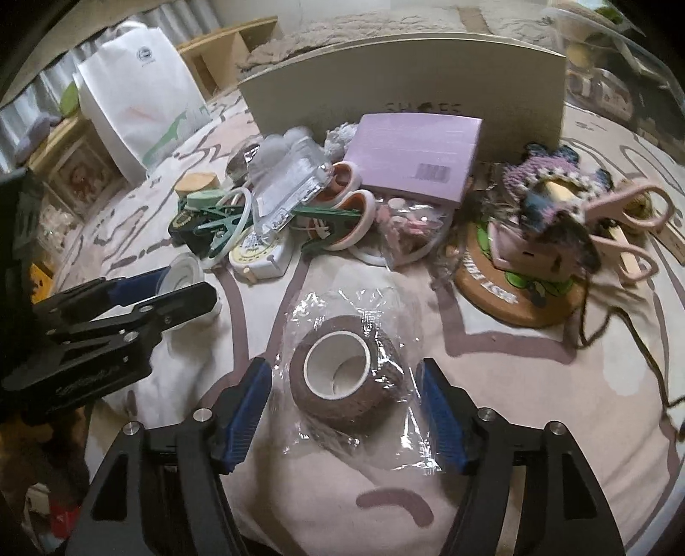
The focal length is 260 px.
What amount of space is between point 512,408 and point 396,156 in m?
0.160

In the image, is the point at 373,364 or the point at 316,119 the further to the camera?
the point at 316,119

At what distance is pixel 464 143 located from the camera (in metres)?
0.128

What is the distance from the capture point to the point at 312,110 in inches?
8.17

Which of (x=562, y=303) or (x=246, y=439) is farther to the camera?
(x=562, y=303)

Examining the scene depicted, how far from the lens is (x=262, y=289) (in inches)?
6.97

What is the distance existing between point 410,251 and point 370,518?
0.141 metres

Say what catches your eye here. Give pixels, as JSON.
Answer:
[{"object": "loose clear wrapper", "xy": [346, 380]}]

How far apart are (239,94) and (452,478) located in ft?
3.368

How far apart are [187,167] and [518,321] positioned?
53.2 centimetres

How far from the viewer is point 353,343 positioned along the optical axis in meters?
0.110

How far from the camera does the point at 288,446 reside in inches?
4.33

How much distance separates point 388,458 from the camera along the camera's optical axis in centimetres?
9.7

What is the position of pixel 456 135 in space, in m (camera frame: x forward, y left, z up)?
(0.131, -0.069, 0.098)

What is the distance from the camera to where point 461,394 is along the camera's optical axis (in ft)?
0.278

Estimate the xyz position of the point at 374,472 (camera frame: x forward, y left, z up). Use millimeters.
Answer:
(95, -13, -77)

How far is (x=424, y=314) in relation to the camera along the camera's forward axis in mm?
134

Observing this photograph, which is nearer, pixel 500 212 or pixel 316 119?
pixel 500 212
